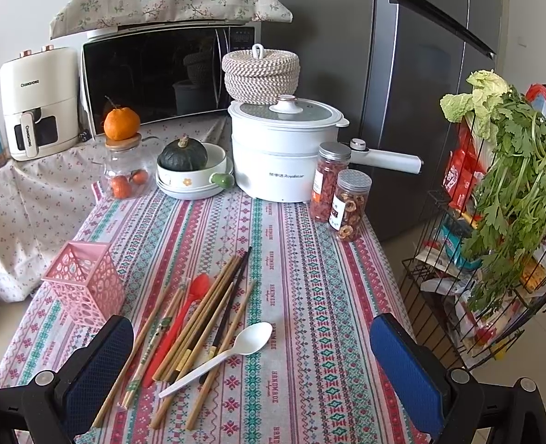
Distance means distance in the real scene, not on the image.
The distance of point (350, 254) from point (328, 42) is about 58.5 cm.
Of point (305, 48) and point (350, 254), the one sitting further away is point (305, 48).
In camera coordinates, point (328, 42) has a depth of 66.7 cm.
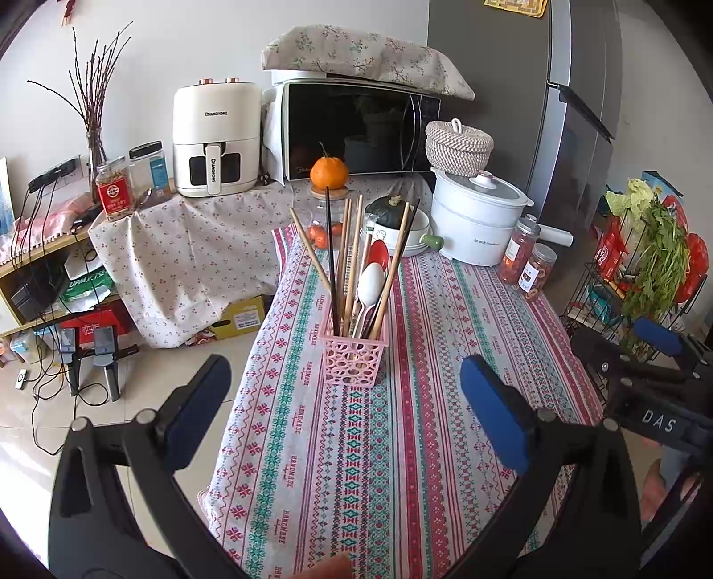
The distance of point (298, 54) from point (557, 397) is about 78.0 cm.
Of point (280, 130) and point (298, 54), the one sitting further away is point (280, 130).
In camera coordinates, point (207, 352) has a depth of 71.9 cm.
